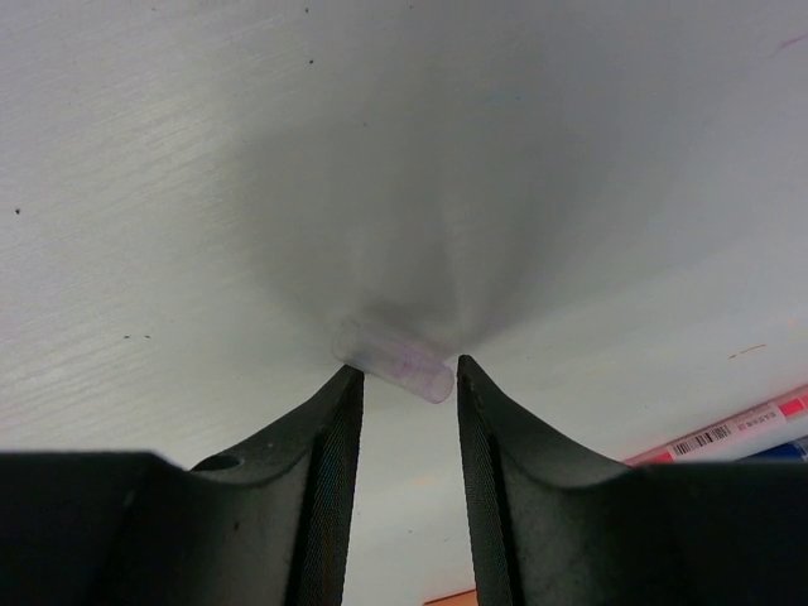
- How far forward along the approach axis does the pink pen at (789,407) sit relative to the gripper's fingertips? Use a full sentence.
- Only counting the approach direction, the pink pen at (789,407) is forward of the fingertip plane by 1.9 centimetres.
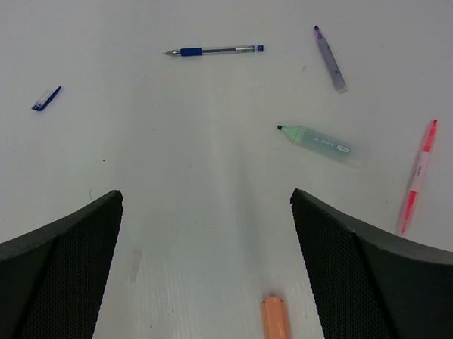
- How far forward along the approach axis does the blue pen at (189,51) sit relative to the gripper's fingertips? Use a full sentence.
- Only counting the approach direction, the blue pen at (189,51) is forward of the fingertip plane by 29.6 centimetres.
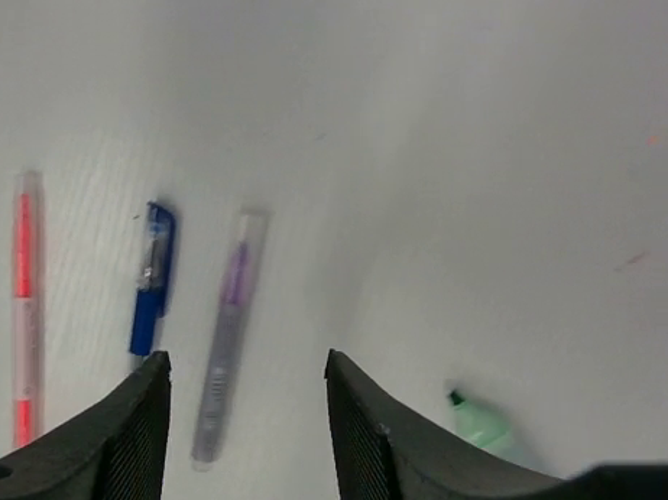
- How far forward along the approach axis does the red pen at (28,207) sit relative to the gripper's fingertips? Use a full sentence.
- Only counting the approach direction, the red pen at (28,207) is forward of the fingertip plane by 10.7 centimetres.
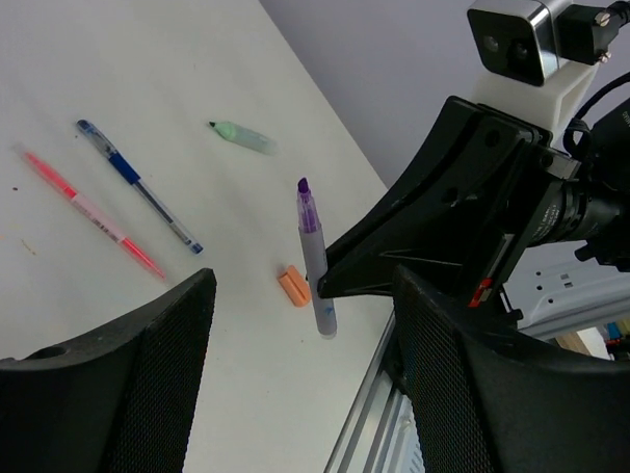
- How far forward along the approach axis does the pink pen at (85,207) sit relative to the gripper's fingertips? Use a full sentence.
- Only counting the approach direction, the pink pen at (85,207) is forward of the fingertip plane by 13.1 centimetres.
